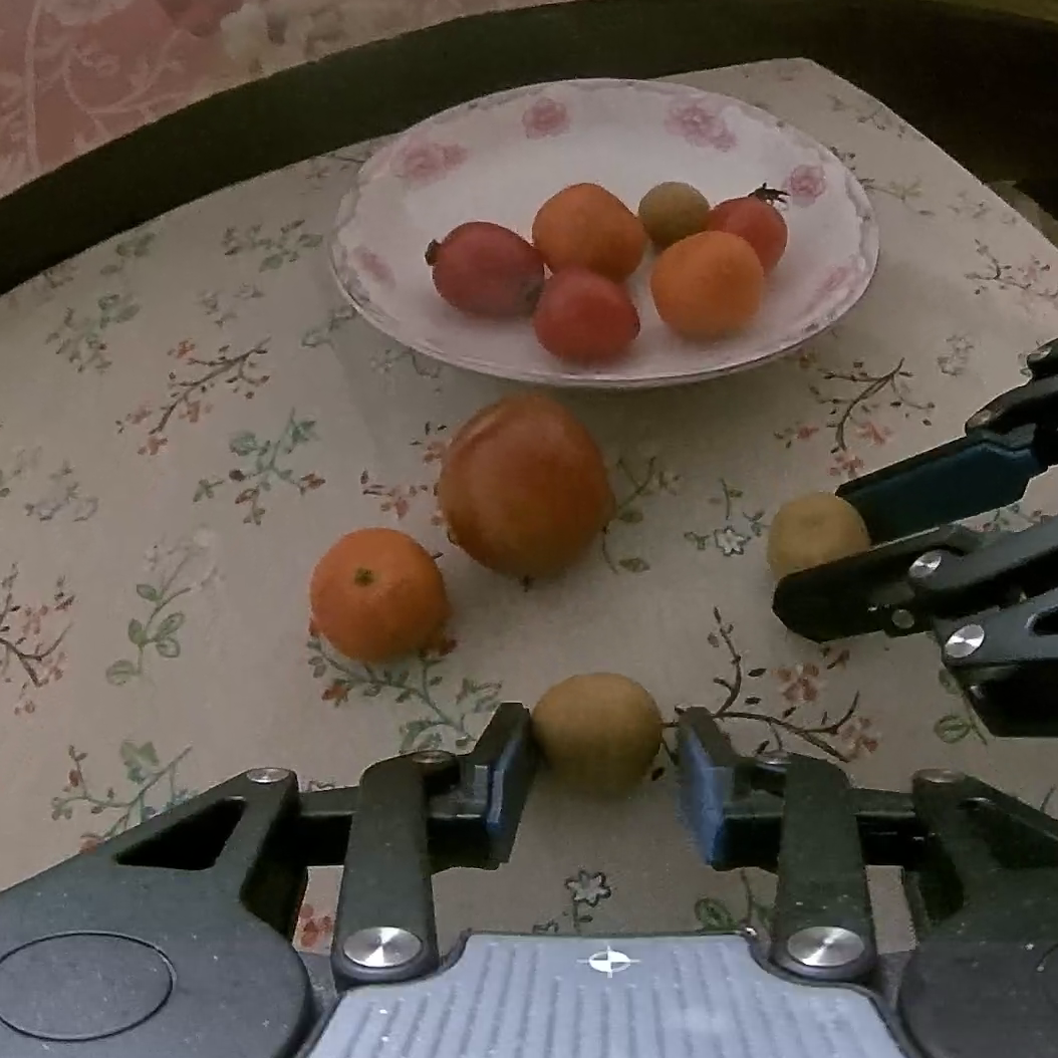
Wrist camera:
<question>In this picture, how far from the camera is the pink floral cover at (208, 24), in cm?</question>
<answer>22.4cm</answer>
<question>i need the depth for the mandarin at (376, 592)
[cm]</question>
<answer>16.5cm</answer>
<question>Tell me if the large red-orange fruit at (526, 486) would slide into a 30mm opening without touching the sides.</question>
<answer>No</answer>
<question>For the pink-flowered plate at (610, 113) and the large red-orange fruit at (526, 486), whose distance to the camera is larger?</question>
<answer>The pink-flowered plate</answer>
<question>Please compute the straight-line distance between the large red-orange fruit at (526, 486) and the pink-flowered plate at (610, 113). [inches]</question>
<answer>8.0in</answer>
